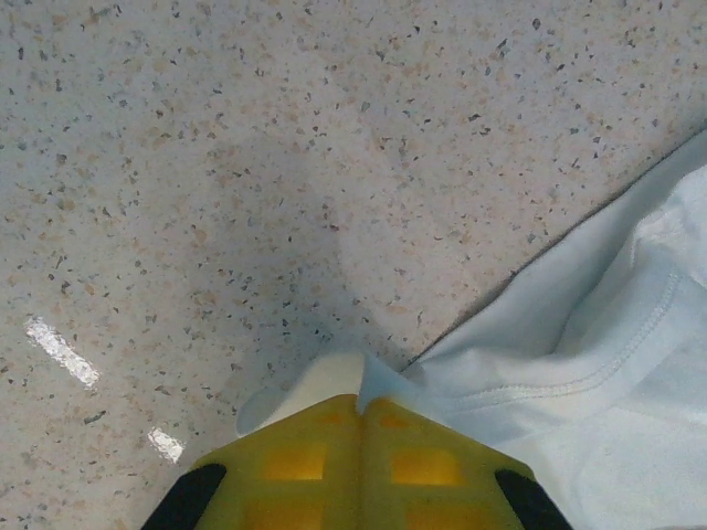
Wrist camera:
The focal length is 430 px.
What's nearer the camera in this picture, the spot at x=457, y=311 or the spot at x=156, y=326?

The spot at x=156, y=326, it seems.

What's nearer the camera in this picture, the spot at x=340, y=359 or the spot at x=183, y=63?

The spot at x=183, y=63, it seems.

What's nearer the camera in this picture, the spot at x=665, y=144 or the spot at x=160, y=298?

The spot at x=160, y=298, it seems.

From the spot at x=160, y=298, how far is the spot at x=156, y=326?

I get 1 centimeter.

